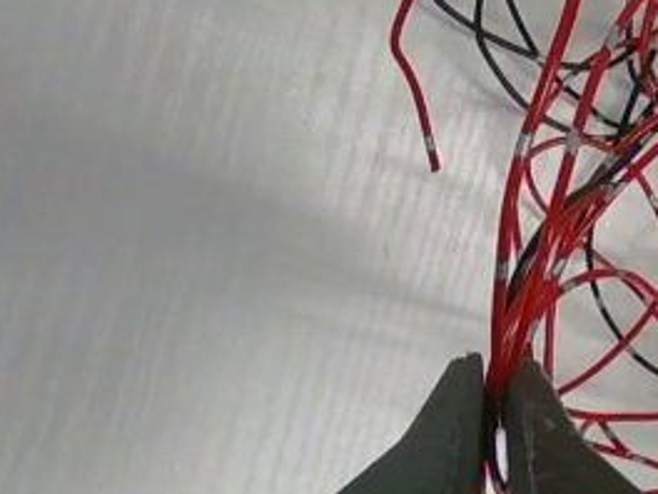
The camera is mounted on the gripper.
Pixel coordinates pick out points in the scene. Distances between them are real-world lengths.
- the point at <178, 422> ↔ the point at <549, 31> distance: 4.6 inches
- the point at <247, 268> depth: 8.2 inches
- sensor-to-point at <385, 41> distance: 8.0 inches
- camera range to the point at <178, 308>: 8.2 inches
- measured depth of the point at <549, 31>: 8.2 inches
